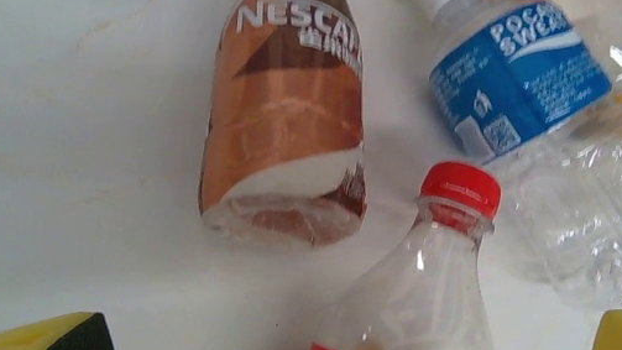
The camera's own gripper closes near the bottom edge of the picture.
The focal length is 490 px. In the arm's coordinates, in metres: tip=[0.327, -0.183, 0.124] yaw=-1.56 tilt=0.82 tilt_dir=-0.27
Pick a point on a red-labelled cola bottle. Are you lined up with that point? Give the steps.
Red-labelled cola bottle: pixel (407, 335)
Spot straight below the gripper: (275, 330)
Error right in the image ≈ 0.035 m
Error up in the image ≈ -0.001 m
Image right, in the arm's axes = (cos(yaw), sin(yaw)) = (cos(-1.56), sin(-1.56)) = (0.011, -1.000)
Image up, in the arm's axes = (-sin(yaw), cos(yaw)) = (1.000, 0.011)
Move = error right · image right + error up · image up = 0.035 · (0.011, -1.000) + (-0.001) · (1.000, 0.011) = (-0.001, -0.035) m
New position = tip + move = (0.327, -0.183) + (-0.001, -0.035) = (0.326, -0.218) m
Distance to move = √((-0.001)² + (-0.035)²) = 0.035 m
Lined up (within 0.02 m)? 0.035 ≥ 0.02, so no
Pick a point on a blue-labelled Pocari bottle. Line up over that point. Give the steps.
Blue-labelled Pocari bottle: pixel (522, 76)
Spot straight below the gripper: (275, 330)
Error right in the image ≈ 0.081 m
Error up in the image ≈ 0.089 m
Image right, in the arm's axes = (cos(yaw), sin(yaw)) = (cos(-1.56), sin(-1.56)) = (0.011, -1.000)
Image up, in the arm's axes = (-sin(yaw), cos(yaw)) = (1.000, 0.011)
Move = error right · image right + error up · image up = 0.081 · (0.011, -1.000) + 0.089 · (1.000, 0.011) = (0.090, -0.080) m
New position = tip + move = (0.327, -0.183) + (0.090, -0.080) = (0.417, -0.263) m
Distance to move = √(0.090² + (-0.080)²) = 0.120 m
Lined up to begin with (within 0.02 m)? 0.120 ≥ 0.02, so no
